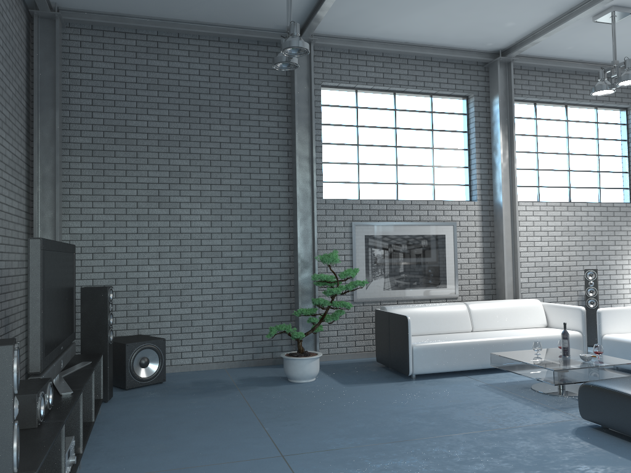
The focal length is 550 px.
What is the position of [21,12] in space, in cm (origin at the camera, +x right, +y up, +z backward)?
(-297, 227, -553)

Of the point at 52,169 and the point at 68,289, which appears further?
the point at 52,169

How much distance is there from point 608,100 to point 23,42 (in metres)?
7.80

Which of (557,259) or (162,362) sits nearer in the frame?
(162,362)

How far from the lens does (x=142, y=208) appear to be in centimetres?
621

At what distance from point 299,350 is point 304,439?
188cm

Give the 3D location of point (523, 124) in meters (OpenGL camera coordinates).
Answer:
(3.03, 1.64, -7.95)

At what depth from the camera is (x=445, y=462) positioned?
335cm

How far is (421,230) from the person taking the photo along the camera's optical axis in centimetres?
718

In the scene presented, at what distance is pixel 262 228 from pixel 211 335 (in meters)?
1.39

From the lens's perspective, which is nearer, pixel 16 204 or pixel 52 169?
pixel 16 204

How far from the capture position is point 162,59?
6348 millimetres

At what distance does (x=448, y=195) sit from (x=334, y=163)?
1.70 metres

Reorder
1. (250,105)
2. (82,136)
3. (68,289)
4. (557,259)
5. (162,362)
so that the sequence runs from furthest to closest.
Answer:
(557,259) > (250,105) > (82,136) > (162,362) > (68,289)

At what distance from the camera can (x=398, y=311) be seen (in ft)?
20.5

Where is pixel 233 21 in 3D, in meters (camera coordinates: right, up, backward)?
(-0.94, 2.47, -6.26)

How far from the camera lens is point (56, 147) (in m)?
5.71

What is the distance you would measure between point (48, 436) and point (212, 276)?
398 centimetres

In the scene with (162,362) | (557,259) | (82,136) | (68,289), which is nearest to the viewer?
(68,289)

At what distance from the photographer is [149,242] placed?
622 cm

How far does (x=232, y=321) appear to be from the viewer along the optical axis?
644cm

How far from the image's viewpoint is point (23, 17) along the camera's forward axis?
5.61m

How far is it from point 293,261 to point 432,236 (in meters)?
1.93
